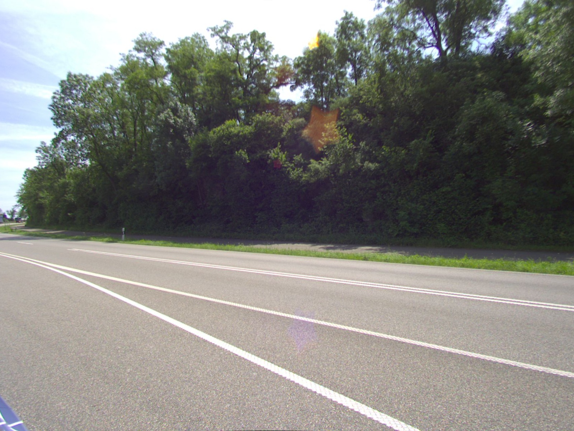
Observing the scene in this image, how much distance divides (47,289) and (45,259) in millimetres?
7867

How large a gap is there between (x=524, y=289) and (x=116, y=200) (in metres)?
43.1

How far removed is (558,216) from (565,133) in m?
3.86

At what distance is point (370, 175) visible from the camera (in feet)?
70.4

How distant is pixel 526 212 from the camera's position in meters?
16.5

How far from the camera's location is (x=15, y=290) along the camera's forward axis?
25.0 feet

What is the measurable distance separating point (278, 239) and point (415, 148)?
10.3m

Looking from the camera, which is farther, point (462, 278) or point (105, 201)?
point (105, 201)

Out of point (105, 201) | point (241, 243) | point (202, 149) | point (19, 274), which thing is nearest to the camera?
point (19, 274)

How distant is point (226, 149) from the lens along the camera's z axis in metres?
26.1

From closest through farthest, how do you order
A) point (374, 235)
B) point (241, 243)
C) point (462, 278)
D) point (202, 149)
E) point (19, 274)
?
point (462, 278) < point (19, 274) < point (374, 235) < point (241, 243) < point (202, 149)

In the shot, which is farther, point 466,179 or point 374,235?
point 374,235

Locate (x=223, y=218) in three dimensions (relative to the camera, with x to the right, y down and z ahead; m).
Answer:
(-5.42, 0.25, 30.23)

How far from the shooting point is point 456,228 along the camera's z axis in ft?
59.5

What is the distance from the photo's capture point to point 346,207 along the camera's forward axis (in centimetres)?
2275

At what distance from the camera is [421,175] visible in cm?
2213

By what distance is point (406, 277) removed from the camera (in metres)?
8.92

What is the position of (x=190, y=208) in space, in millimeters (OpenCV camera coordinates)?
(-8965, -603, 32757)

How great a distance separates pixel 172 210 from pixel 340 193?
1891 centimetres

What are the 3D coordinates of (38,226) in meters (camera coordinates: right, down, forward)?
(-52.36, 2.22, 73.06)

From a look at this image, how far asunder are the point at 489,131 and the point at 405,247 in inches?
252

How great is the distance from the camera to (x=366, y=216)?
21210 mm
